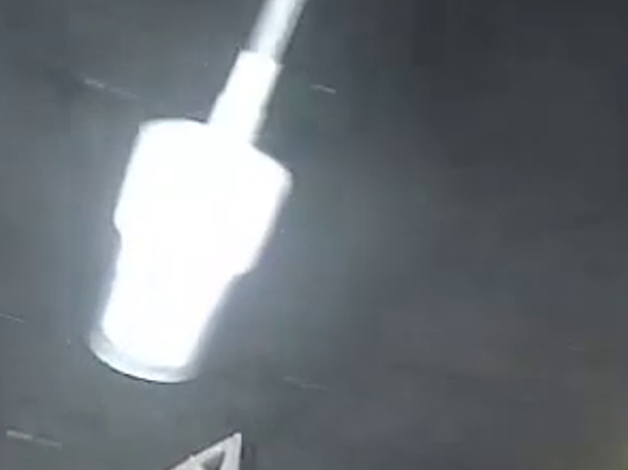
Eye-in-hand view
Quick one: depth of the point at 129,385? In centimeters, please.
20 cm
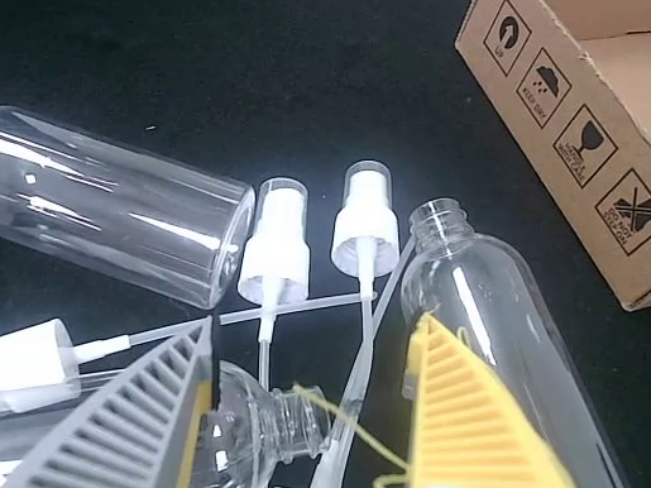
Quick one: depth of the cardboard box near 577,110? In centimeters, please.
23 cm
